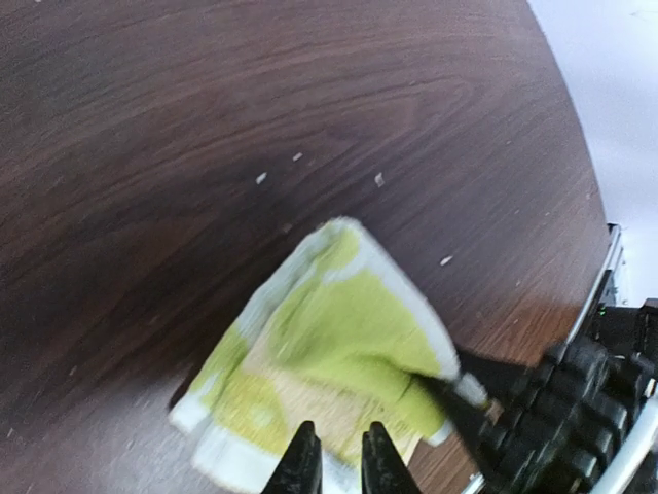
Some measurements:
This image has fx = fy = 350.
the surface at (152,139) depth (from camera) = 12.6 centimeters
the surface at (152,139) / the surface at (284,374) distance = 11.3 centimeters
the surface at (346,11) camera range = 17.7 centimeters
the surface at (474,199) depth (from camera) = 22.8 centimeters
